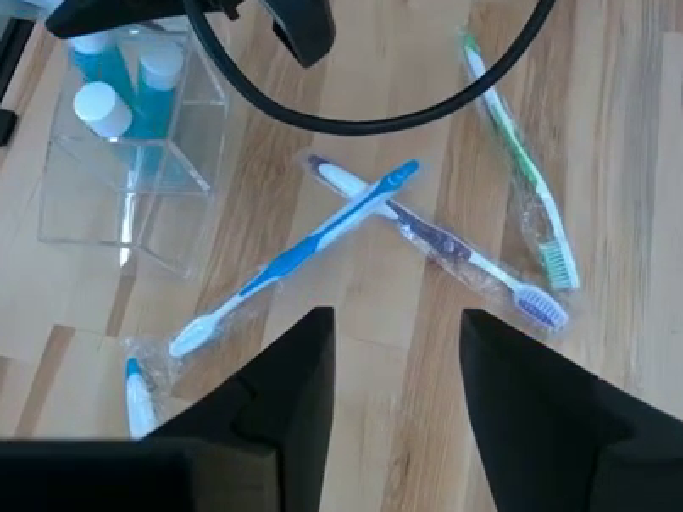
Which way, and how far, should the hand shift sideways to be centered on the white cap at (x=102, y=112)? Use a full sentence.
The side offset from the fingertips to the white cap at (x=102, y=112) works out to 13.4 centimeters to the left.
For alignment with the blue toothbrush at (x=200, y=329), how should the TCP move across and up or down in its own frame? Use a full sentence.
The alignment correction needed for the blue toothbrush at (x=200, y=329) in the end effector's frame is 9.5 centimeters to the left and 10.8 centimeters down.
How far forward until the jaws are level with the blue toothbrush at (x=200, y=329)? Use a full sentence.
The fingertips would come level with the blue toothbrush at (x=200, y=329) after a forward move of 18.5 centimeters.
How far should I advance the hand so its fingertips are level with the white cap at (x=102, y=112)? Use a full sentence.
The white cap at (x=102, y=112) lies ahead of the gripper tips, along the gripper axis, by 18.7 centimeters.
